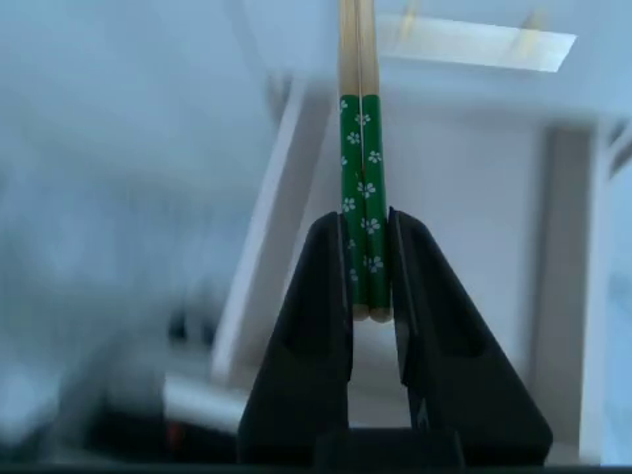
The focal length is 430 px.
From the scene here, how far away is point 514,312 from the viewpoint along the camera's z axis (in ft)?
1.845

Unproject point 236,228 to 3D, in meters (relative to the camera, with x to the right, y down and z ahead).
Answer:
(-0.186, -0.020, 1.022)

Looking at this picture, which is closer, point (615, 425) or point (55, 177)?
point (615, 425)

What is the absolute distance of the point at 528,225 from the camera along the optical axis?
0.587m

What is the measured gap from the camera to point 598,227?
0.440 metres

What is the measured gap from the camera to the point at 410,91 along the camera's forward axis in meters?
0.446

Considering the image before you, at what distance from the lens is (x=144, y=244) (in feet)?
3.452

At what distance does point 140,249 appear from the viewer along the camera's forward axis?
1.051 meters

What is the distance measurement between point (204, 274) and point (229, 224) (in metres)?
0.129

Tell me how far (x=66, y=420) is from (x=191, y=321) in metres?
0.325

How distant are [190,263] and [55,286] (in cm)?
34.3

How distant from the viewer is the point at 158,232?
1.053 m

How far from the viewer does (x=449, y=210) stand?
0.596 metres

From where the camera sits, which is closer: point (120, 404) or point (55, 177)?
point (120, 404)

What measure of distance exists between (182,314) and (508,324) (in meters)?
0.709

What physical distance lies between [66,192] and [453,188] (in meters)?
0.979

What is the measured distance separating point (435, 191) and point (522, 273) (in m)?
0.162

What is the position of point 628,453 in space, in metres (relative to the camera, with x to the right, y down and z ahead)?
(0.575, 0.399, 0.762)

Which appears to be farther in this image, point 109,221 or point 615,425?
point 109,221

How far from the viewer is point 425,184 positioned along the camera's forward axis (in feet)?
1.949

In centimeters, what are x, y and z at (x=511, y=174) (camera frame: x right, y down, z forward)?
(27.7, -8.9, 59.7)
